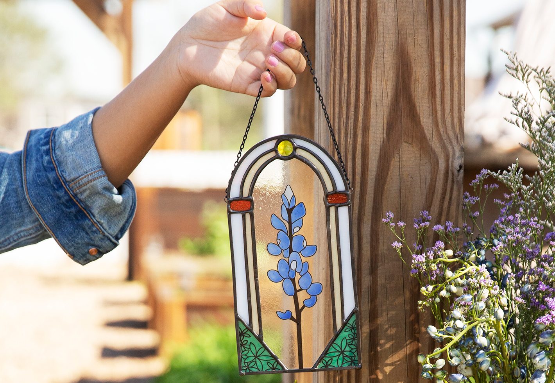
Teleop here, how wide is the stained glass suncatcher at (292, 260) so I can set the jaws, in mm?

~118 mm

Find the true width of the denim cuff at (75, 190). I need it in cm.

~15.6 cm

